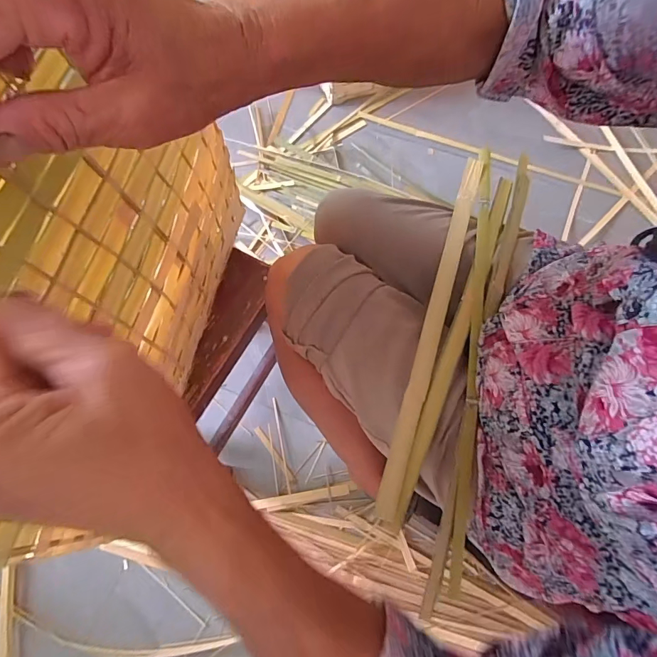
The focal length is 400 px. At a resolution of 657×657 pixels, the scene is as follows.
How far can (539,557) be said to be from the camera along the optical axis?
1.050 ft

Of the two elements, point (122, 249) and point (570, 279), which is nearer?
point (122, 249)

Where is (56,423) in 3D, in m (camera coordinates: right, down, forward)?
(-0.100, 0.035, 0.148)

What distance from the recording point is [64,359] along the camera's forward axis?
0.164 meters

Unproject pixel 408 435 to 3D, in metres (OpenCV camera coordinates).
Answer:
(0.075, 0.100, 0.370)

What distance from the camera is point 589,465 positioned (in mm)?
252

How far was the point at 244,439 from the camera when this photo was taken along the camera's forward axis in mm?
842

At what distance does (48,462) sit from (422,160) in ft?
3.563

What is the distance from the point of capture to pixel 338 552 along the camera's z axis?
0.752 m

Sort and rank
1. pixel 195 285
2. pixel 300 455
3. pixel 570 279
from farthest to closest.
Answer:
pixel 300 455 > pixel 195 285 > pixel 570 279

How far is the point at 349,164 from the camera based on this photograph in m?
1.028

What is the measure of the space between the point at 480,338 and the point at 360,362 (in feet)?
0.389

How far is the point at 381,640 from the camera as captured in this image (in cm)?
19.9

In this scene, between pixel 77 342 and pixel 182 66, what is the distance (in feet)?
0.403

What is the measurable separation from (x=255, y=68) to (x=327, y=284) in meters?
0.226

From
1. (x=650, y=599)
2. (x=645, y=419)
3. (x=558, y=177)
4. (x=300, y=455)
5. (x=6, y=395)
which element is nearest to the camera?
(x=6, y=395)

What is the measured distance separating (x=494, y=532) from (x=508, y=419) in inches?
4.29

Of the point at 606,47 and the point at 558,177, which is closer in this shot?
the point at 606,47

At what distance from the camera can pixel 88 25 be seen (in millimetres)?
144

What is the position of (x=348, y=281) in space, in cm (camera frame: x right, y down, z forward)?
(2.0, -4.7, 40.3)

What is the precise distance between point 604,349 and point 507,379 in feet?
0.265

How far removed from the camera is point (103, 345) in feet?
0.550

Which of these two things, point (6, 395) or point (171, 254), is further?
point (171, 254)
